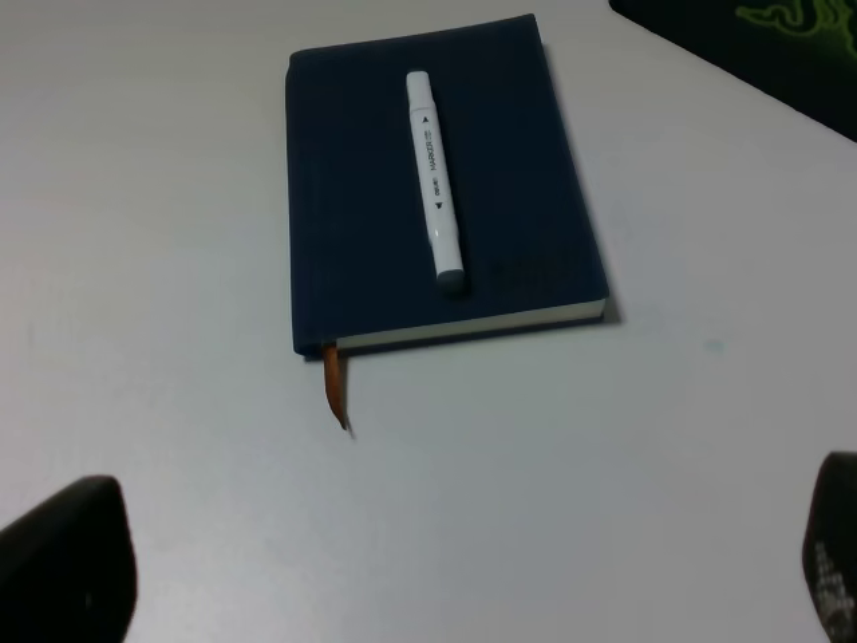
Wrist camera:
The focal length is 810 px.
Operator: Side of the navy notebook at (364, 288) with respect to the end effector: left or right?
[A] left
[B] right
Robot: A
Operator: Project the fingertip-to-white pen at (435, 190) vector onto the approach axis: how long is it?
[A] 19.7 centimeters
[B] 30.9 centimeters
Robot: B
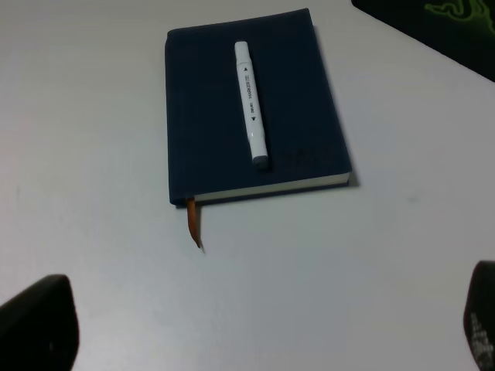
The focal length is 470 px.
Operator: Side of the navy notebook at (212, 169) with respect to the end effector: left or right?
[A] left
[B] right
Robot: A
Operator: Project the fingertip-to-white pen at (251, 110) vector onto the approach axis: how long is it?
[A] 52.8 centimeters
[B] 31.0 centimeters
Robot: B
